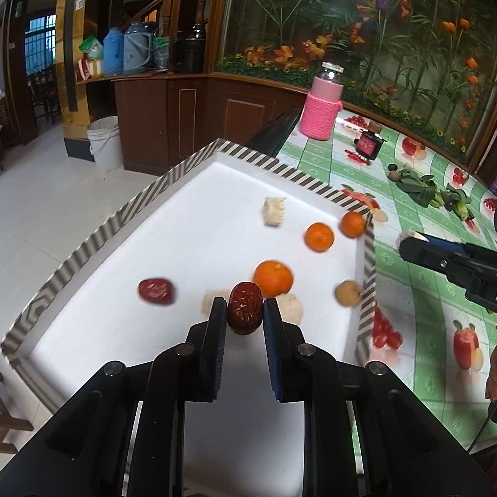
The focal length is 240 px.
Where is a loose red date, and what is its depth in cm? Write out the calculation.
Pixel: (155, 291)
Opposite edges: (156, 277), (156, 305)
Size in pixels = 305 - 277 = 28 px
Actual size ≈ 2.0 cm
Depth = focal length * actual size / size in pixels = 240 * 2.0 / 28 = 17.1 cm
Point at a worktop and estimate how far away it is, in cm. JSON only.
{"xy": [434, 317], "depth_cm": 21.4}
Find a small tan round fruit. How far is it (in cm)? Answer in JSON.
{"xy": [348, 293], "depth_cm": 19.6}
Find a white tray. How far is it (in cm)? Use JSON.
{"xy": [185, 245], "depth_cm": 21.3}
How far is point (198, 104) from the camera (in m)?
1.23
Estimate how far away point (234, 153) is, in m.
0.29
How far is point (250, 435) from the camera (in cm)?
12.3
